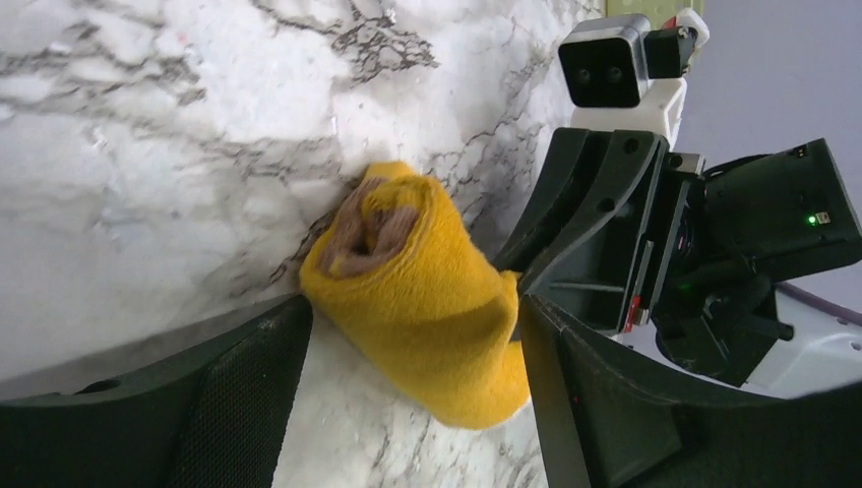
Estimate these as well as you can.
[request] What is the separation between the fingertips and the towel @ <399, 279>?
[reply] about 0.018m
